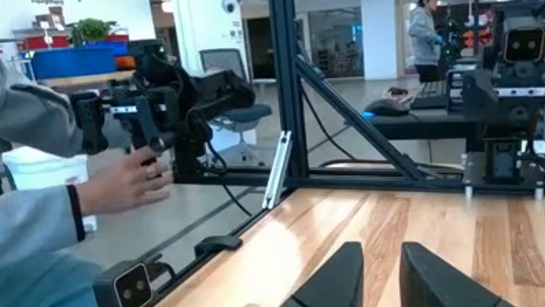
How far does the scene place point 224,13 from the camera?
3.453m

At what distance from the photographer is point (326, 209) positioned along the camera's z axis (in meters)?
0.706

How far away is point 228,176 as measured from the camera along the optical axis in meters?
0.901

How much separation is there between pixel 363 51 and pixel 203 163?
3.660 metres

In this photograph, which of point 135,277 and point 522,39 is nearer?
point 135,277

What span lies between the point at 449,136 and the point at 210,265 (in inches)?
29.96

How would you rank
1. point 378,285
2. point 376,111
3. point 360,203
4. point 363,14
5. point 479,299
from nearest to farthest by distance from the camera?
point 479,299 → point 378,285 → point 360,203 → point 376,111 → point 363,14

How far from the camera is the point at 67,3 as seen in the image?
463.7 centimetres

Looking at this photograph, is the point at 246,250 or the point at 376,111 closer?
the point at 246,250

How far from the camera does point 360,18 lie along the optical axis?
14.036ft

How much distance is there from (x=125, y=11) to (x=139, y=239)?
3.060m

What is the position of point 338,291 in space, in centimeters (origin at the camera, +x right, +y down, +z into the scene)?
(1.1, 2.4, 7.5)

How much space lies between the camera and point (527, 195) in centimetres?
65.7

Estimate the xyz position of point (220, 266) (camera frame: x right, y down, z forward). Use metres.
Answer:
(-0.062, 0.139, 0.553)

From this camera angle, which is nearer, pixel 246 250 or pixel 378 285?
pixel 378 285

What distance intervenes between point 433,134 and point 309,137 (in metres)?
0.363

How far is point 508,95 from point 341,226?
283 mm

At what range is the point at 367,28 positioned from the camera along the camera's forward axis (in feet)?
14.047

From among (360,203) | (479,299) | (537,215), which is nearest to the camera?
(479,299)

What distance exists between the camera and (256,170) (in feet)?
2.965

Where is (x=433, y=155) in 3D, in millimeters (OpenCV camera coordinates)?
(367, 4, 980)

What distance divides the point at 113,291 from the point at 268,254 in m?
0.197

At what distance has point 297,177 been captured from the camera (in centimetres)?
83.2
